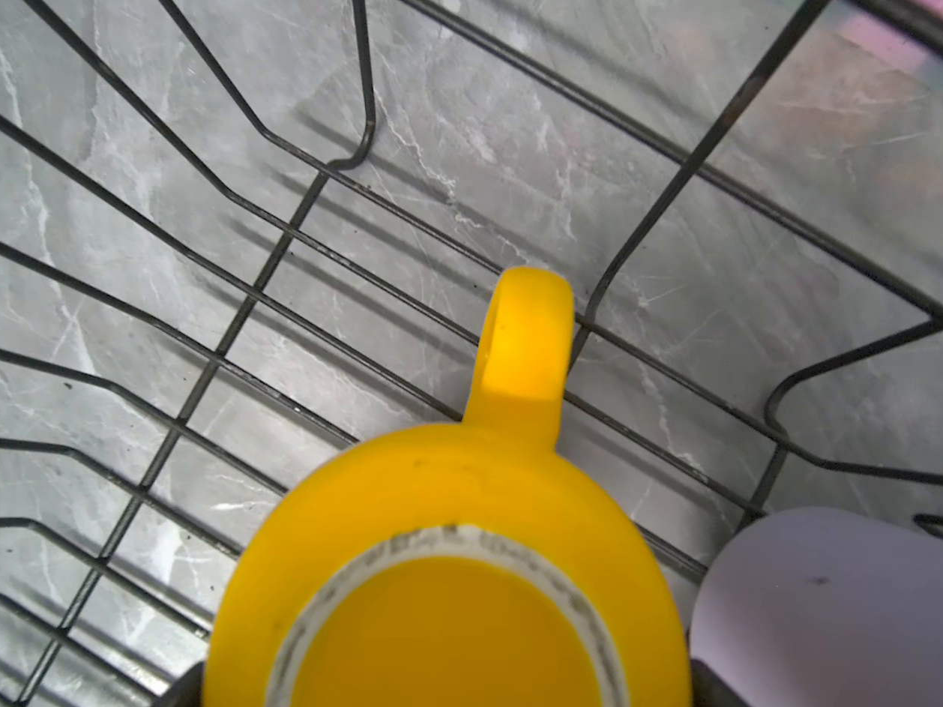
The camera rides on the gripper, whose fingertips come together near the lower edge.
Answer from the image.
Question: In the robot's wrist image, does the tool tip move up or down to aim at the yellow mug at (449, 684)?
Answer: up

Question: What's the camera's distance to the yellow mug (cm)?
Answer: 7.3 centimetres

